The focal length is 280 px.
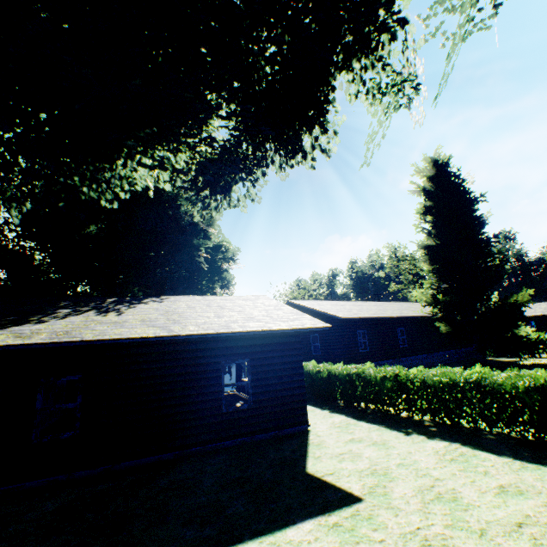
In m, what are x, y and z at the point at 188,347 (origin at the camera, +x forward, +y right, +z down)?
(9.17, -2.83, 2.49)

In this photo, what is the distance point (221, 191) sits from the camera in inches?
377

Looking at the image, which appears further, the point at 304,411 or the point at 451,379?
the point at 304,411

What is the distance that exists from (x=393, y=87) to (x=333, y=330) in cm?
1559

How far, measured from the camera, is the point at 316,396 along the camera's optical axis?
1457cm

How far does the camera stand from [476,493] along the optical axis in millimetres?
5420

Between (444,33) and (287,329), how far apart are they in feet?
42.6

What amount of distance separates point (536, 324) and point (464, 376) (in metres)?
56.7

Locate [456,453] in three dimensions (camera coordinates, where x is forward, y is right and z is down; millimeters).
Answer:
(7205, 4783, 4725)

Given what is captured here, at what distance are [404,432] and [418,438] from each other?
0.64 meters

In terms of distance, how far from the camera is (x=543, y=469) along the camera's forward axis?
6.12m

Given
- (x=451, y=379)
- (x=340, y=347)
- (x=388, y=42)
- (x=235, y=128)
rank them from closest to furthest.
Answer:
(x=235, y=128)
(x=451, y=379)
(x=388, y=42)
(x=340, y=347)

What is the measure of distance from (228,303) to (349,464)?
815cm

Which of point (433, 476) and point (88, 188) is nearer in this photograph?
point (433, 476)

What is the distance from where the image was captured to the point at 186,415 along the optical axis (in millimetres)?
8636

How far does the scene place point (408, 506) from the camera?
5.18m

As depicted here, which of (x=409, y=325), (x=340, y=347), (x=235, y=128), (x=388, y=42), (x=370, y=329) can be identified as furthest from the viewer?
(x=409, y=325)

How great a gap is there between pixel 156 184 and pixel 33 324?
21.6 feet

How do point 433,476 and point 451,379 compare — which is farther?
point 451,379

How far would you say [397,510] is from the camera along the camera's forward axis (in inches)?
200

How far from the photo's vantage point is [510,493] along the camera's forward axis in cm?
533

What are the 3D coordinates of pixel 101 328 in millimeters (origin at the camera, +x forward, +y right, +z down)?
(8067, -5034, 1634)

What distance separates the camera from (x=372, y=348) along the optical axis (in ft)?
71.2
